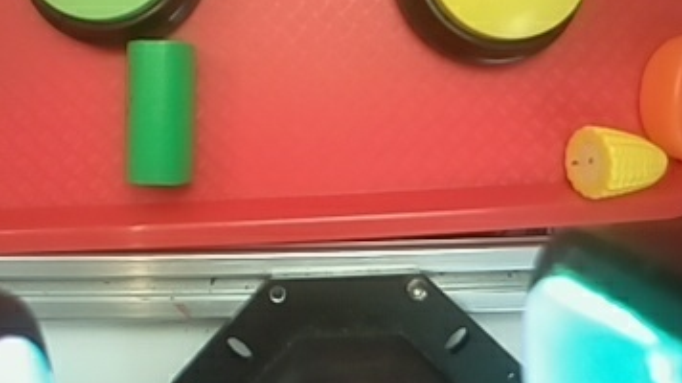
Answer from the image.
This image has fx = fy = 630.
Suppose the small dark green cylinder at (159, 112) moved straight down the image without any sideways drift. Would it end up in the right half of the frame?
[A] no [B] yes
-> [A]
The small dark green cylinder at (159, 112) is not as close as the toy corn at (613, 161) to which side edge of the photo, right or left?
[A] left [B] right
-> [B]
